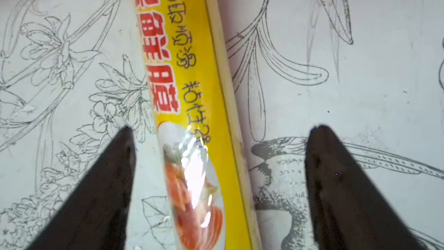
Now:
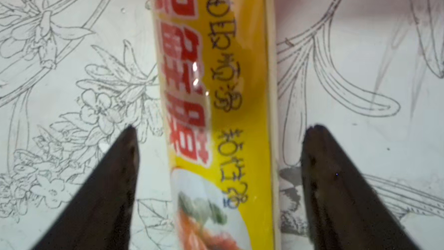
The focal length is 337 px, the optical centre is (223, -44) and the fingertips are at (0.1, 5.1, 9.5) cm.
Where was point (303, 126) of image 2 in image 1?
[262, 104]
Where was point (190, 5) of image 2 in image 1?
out of view
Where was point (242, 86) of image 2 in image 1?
[194, 47]
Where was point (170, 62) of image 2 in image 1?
[147, 40]
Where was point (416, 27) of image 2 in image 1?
[324, 8]
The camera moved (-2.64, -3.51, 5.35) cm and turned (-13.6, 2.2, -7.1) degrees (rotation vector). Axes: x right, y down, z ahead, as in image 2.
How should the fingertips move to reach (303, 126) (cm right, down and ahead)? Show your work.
Match in image 1: (262, 104)
Lens distortion: small
Without the rotation = (262, 104) rotated by (13.6, -2.2, 7.1) degrees = (234, 19)
Disparity in y = 19 - 126 = -107 px
Pixels from centre = 19 - (-44) = 63 px
Depth = (focal length * move down - pixels from centre * move ahead) / disparity = (337 * (-3.51) - 63 * 5.35) / (-107) = (-1182.87 - 337.05) / (-107) = -1519.92 / (-107) = 14.2 cm
Right of the camera ~ 3.4 cm
Down from the camera ~ 6.7 cm
From the fingertips = (right, down, depth) - fingertips = (3.4, 6.7, 14.2) - (0.1, 5.1, 9.5) = (3.3, 1.6, 4.7) cm
Would closing now pinch that exact spot? no
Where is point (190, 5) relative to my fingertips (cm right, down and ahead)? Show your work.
Match in image 1: out of view, so can't triangulate
Depth ~ 9.2 cm
Right of the camera = (x - centre x) * depth / focal length = (190 - 223) * 9.2 / 337 = -0.9 cm
Down from the camera = (y - centre y) * depth / focal length = (5 - (-44)) * 9.2 / 337 = 1.3 cm
From the fingertips = (right, down, depth) - fingertips = (-0.9, 1.3, 9.2) - (0.1, 5.1, 9.5) = (-1.0, -3.8, -0.3) cm
Would closing now pinch that exact spot? no
